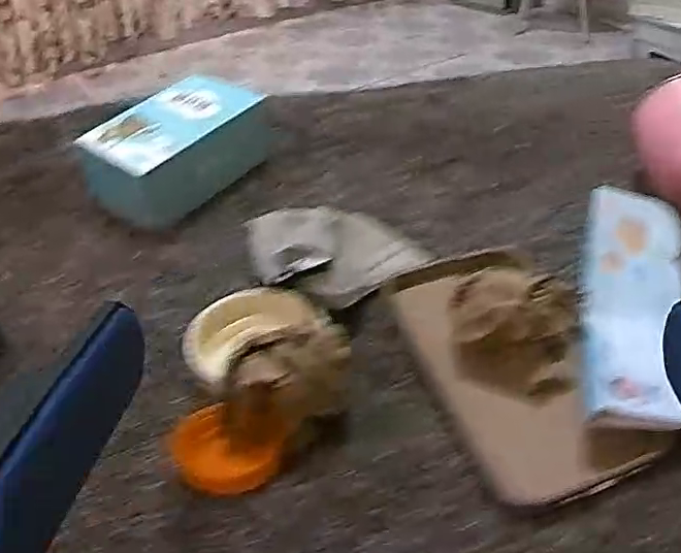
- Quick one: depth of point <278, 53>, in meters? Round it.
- 2.32 meters
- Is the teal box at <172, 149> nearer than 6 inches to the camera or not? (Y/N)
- N
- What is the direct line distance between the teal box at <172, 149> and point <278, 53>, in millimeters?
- 2100 millimeters
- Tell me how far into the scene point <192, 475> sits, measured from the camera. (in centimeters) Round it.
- 23 centimeters
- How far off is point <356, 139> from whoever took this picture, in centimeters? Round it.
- 44 centimeters
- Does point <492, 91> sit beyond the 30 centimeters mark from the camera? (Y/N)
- Y
